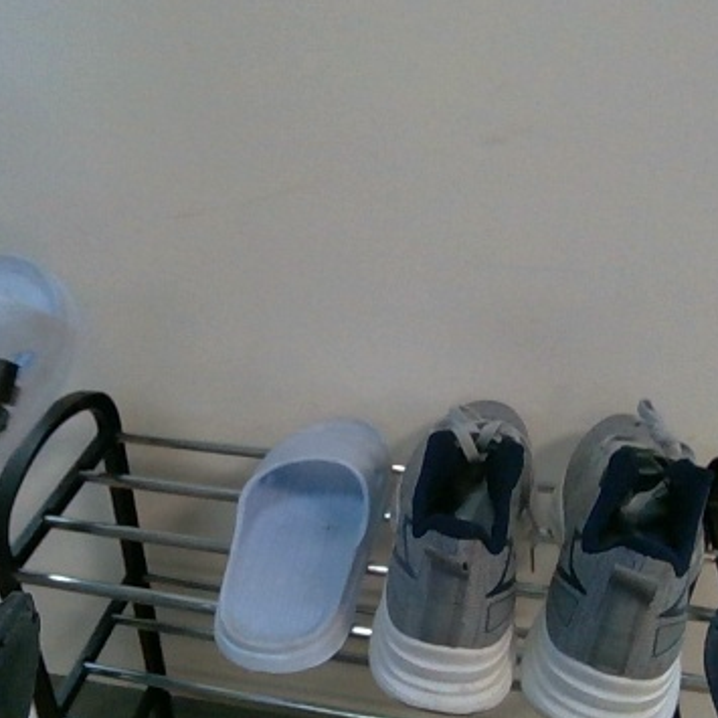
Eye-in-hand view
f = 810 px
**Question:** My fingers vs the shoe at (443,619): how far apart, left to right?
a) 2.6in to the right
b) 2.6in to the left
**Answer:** a

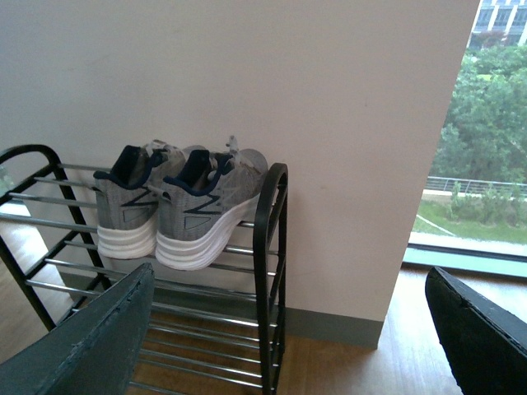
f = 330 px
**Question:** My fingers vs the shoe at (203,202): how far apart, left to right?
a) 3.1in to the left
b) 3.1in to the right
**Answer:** a

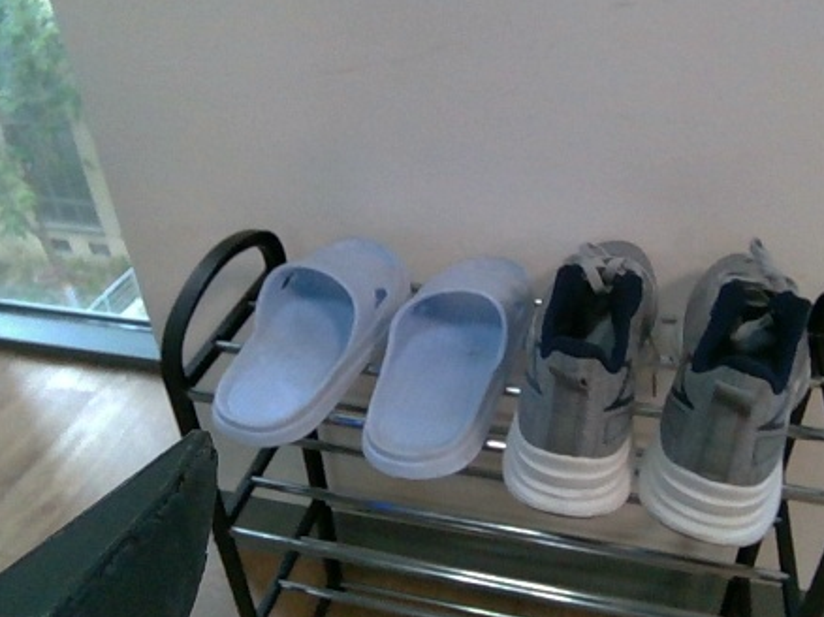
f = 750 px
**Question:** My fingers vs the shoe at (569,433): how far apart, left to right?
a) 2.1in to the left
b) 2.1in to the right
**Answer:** b

